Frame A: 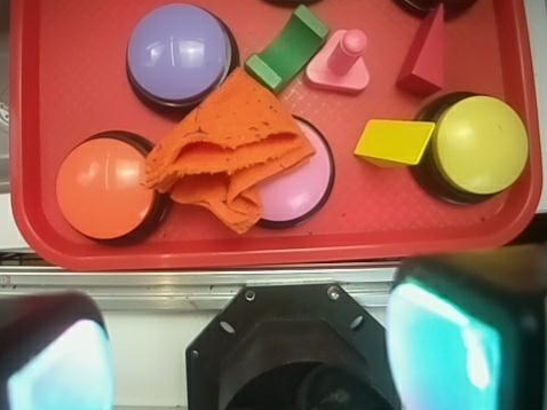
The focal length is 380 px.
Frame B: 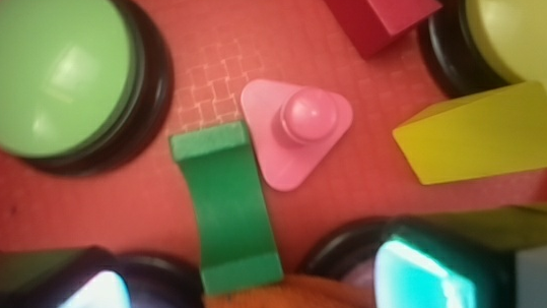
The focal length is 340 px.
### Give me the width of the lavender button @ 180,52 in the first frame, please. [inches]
About 2.9 in, judging by the image.

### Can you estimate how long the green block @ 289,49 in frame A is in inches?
Somewhere around 2.5 in.

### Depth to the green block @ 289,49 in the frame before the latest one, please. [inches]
11.1 in or so.

